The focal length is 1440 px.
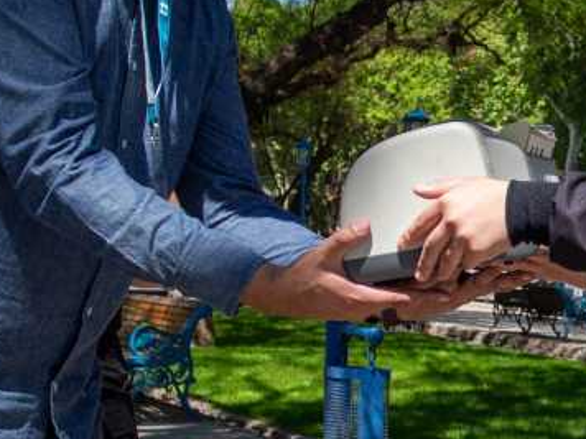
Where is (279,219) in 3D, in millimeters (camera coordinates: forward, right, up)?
(2281, -21, 0)

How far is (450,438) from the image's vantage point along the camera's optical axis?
9890mm

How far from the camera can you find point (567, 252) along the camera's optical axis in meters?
1.89

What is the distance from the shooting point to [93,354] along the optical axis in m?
2.24

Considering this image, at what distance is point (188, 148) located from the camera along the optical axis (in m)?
2.34

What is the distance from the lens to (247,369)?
14.4 m

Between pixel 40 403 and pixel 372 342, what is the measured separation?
6.61 meters

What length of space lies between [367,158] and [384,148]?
39 millimetres

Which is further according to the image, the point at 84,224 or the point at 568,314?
the point at 568,314

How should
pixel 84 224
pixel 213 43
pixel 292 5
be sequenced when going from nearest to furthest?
pixel 84 224
pixel 213 43
pixel 292 5

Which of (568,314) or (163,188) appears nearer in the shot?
(163,188)

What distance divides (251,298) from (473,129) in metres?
0.40

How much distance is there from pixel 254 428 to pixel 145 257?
357 inches

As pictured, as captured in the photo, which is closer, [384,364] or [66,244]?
[66,244]

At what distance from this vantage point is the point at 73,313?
2.11 m

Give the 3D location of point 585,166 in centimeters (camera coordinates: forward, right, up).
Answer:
(4941, 1014, 182)

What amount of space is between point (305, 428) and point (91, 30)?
8750 millimetres

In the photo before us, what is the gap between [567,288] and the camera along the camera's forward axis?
21434mm

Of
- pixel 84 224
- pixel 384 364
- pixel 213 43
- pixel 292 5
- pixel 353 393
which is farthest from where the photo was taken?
pixel 292 5

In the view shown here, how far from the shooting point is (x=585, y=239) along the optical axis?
6.14ft

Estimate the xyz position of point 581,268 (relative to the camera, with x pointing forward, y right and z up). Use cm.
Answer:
(192, 39, -7)

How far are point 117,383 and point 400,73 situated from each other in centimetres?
3783

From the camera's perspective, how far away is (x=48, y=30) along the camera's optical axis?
1.97m
